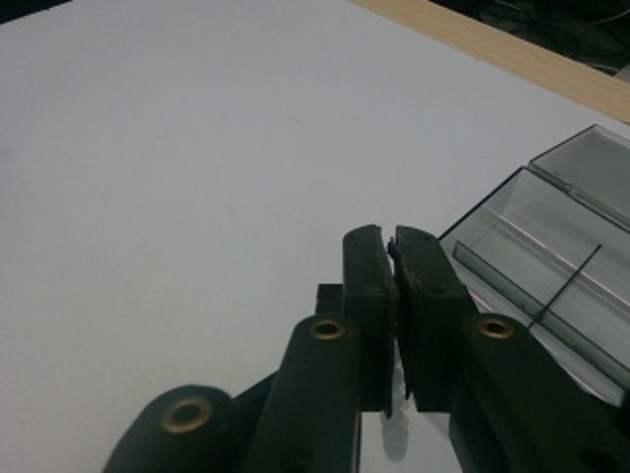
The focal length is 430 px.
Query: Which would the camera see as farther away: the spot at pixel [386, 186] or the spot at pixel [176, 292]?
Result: the spot at pixel [386, 186]
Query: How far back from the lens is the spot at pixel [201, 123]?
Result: roughly 14.4 inches
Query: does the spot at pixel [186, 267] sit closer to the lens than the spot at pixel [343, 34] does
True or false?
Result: true
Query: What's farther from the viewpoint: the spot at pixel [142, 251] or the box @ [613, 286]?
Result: the spot at pixel [142, 251]
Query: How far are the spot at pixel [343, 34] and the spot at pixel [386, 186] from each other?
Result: roughly 8.6 inches
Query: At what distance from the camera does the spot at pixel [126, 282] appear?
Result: roughly 10.8 inches
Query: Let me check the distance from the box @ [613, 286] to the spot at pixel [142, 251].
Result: roughly 11.7 inches
